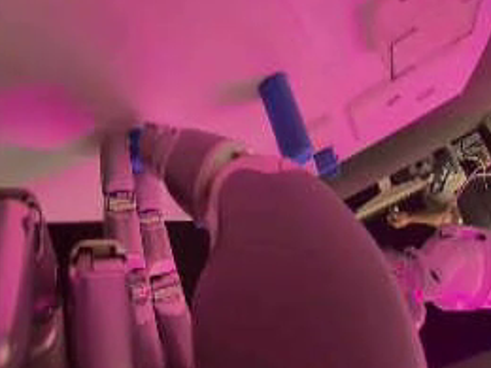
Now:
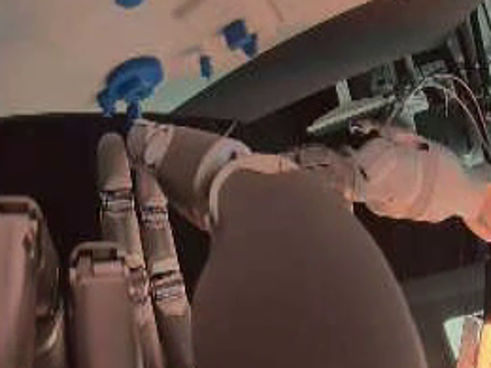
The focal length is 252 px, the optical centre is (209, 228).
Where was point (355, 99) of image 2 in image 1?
[396, 184]
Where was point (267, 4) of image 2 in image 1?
[351, 132]
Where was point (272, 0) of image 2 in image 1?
[357, 129]
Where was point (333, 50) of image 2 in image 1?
[390, 154]
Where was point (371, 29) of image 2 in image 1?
[423, 131]
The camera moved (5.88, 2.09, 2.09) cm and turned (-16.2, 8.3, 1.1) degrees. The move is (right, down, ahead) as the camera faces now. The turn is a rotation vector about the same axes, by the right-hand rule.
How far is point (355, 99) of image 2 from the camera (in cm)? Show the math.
Same point in image 1: (396, 184)
Lens distortion: too large to triangulate
Depth by eye ≈ 134.2 cm
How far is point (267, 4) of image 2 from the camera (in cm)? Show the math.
Same point in image 1: (351, 132)
Lens distortion: too large to triangulate
Depth by eye ≈ 19.5 cm
